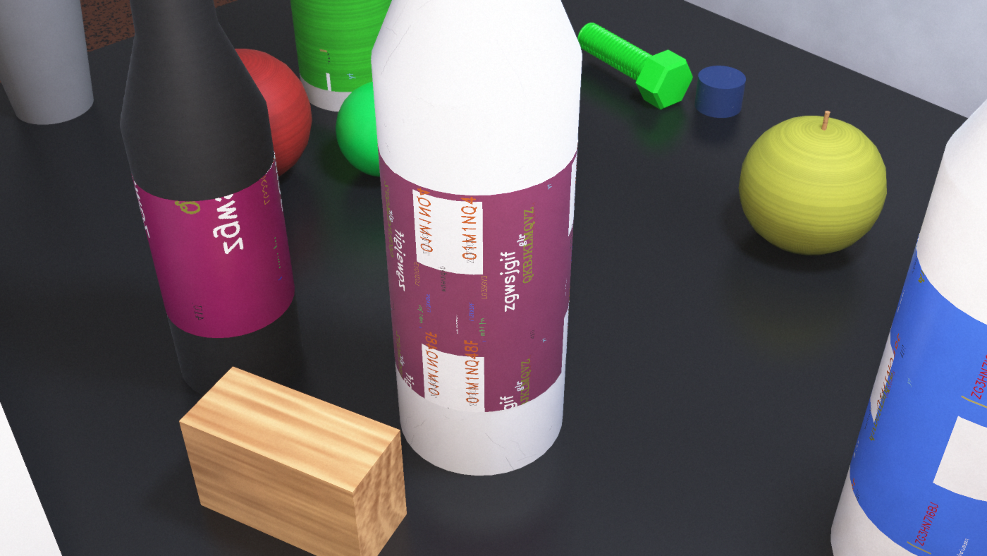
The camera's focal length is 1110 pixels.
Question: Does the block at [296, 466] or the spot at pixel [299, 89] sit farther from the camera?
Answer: The spot at pixel [299, 89]

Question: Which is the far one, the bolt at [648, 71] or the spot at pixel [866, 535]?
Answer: The bolt at [648, 71]

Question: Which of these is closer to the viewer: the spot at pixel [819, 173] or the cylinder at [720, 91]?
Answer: The spot at pixel [819, 173]

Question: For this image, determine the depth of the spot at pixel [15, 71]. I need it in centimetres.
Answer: 68.9 cm

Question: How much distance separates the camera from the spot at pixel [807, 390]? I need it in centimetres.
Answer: 52.8 cm

